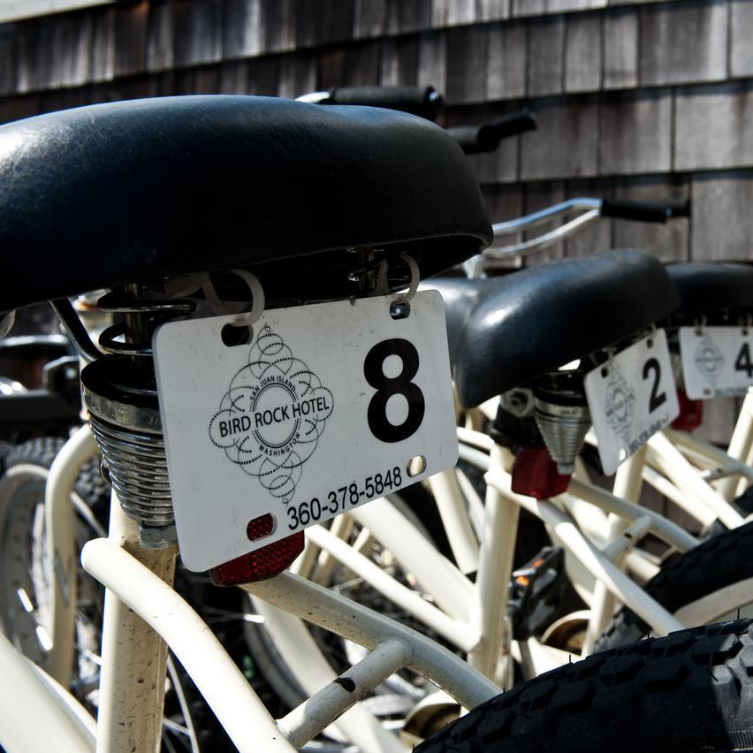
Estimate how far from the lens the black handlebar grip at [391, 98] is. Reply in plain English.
The black handlebar grip at [391, 98] lies at roughly 130.4cm from the camera.
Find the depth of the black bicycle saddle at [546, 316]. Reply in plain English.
Relative to the camera, the black bicycle saddle at [546, 316] sits at a depth of 102.0cm.
